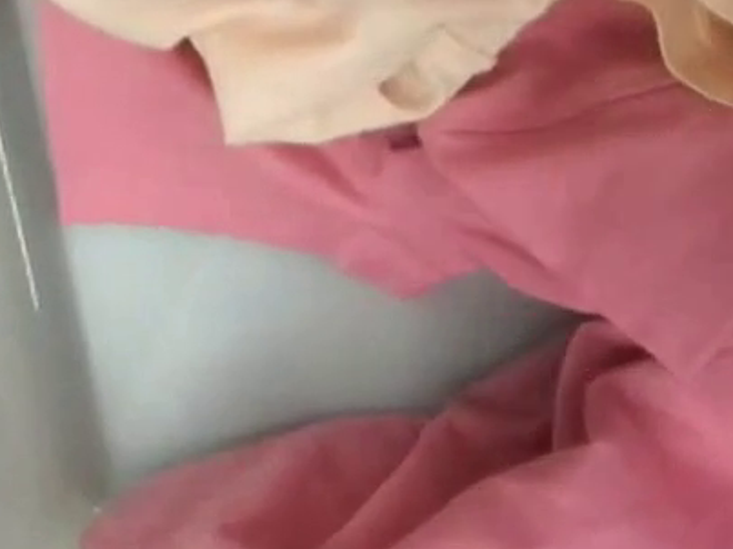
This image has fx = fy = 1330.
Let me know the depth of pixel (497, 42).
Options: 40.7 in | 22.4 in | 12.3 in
12.3 in
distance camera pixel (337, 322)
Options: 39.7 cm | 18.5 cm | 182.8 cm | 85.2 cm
39.7 cm
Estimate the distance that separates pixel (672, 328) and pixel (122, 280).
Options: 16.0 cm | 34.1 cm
16.0 cm
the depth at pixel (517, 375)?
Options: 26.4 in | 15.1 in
15.1 in
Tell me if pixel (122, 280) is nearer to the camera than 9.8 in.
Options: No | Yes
No
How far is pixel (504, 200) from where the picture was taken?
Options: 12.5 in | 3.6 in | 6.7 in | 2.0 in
12.5 in
